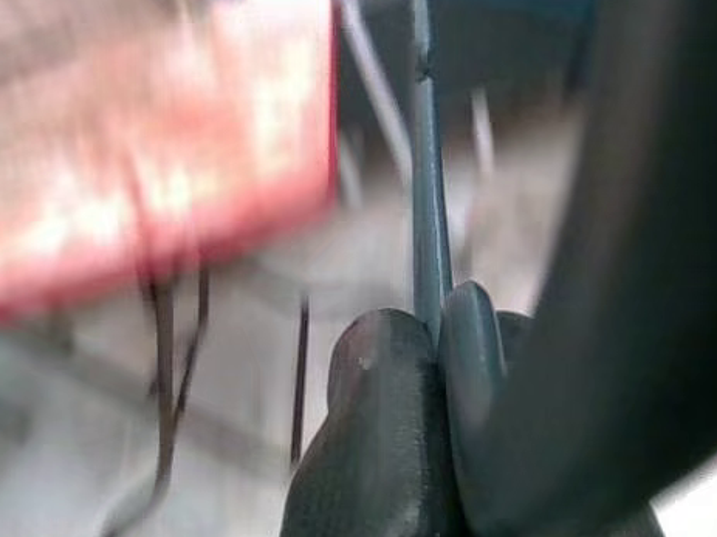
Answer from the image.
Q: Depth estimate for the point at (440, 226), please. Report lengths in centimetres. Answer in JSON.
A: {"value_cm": 11.8}
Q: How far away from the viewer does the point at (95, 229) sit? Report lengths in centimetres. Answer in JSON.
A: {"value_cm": 52.9}
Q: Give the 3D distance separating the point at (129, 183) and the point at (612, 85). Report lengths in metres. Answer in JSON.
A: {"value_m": 0.585}
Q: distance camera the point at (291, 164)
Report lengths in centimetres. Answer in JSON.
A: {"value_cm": 52.3}
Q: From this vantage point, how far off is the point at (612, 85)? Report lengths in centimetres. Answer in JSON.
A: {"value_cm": 6.0}
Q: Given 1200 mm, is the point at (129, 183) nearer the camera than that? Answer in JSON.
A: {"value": true}
